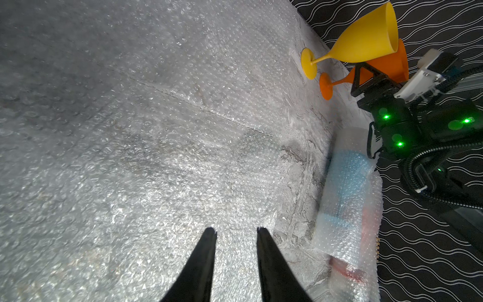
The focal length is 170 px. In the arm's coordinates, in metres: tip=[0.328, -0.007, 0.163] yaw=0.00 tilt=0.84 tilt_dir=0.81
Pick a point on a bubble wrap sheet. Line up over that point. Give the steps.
Bubble wrap sheet: at (168, 125)
Where the gripper would land: (165, 197)
Error right in the picture ~ 0.000 m
Error up in the picture ~ 0.088 m
Picture right, in the arm's axes = (cos(yaw), sin(yaw)) = (cos(0.00), sin(0.00)) = (1.000, 0.000)
Picture up, in the arm's axes = (-sin(yaw), cos(yaw)) = (0.000, 1.000)
Move = error right * picture right + error up * picture up = 0.000 * (1.000, 0.000) + 0.088 * (0.000, 1.000) = (0.000, 0.088) m
Target = tip + move = (0.328, -0.007) + (0.000, 0.088) = (0.328, 0.081) m
Length of the move = sqrt(0.000**2 + 0.088**2) = 0.088 m
Already lined up (within 0.02 m)? 0.088 >= 0.02, so no
